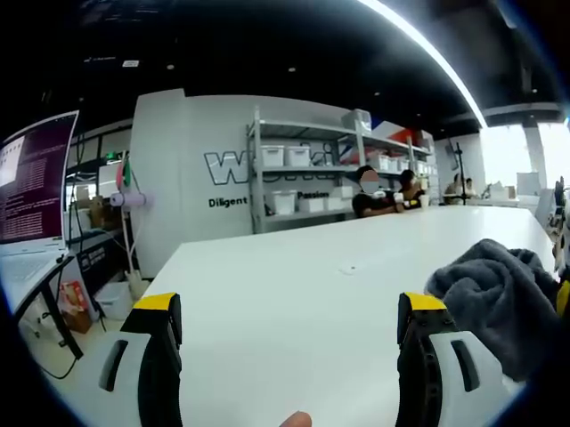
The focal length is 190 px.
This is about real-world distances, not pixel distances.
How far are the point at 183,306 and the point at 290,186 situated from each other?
2.659m

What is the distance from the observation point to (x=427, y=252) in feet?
1.403

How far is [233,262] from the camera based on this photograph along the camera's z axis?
52.9cm

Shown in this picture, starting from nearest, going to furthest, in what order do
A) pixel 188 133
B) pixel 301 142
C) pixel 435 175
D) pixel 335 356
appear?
pixel 335 356 < pixel 188 133 < pixel 301 142 < pixel 435 175

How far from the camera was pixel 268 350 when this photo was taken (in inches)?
7.23

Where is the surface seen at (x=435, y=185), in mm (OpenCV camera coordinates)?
(3989, -747, 3951)

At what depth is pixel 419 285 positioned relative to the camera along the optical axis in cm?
27.9

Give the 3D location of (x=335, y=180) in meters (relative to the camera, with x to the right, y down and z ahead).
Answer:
(0.816, -0.570, 3.177)

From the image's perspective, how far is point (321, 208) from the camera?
2461mm

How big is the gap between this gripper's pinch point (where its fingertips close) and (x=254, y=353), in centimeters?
13.6

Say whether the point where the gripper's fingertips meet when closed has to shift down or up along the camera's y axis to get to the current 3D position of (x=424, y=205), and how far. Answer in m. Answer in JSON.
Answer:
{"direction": "up", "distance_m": 0.118}

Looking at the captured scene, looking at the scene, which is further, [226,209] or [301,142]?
[301,142]

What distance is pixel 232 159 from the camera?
2.519 metres

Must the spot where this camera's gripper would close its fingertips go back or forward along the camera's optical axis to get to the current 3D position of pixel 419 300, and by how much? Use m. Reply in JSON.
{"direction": "back", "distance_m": 0.042}

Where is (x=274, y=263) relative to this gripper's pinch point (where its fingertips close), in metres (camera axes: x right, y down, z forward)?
(-0.035, 0.090, 0.385)

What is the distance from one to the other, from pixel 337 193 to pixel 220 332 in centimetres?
255.3

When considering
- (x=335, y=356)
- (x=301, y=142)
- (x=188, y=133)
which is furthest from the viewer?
(x=301, y=142)

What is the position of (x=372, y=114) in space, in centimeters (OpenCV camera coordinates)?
(187.9, -219.5, 348.5)

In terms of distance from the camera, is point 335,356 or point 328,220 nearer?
point 335,356

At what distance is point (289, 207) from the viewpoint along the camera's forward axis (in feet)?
7.760

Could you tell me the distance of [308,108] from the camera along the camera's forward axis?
9.688 feet

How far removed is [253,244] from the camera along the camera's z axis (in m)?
0.754

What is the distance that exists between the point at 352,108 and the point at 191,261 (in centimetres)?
387.6

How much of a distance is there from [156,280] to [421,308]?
52.7cm

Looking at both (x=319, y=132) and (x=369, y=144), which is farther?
(x=369, y=144)

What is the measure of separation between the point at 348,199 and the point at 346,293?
2383 millimetres

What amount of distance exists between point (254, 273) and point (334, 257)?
22.8 cm
